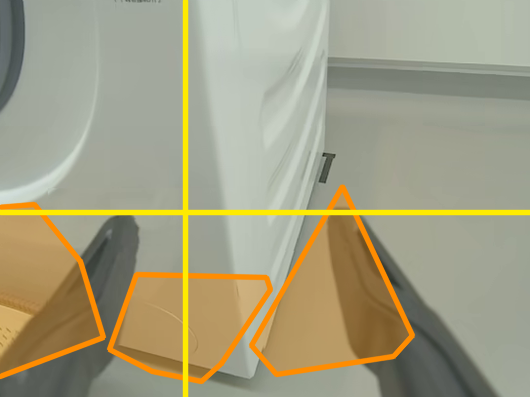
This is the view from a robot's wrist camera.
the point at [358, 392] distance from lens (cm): 52.4
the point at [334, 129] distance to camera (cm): 83.1
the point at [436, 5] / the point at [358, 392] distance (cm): 58.3
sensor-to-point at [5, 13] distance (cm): 29.4
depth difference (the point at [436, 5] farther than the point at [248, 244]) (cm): 35.0
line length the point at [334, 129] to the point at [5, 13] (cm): 60.9
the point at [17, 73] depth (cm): 33.0
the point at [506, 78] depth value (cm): 90.8
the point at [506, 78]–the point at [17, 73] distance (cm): 86.3
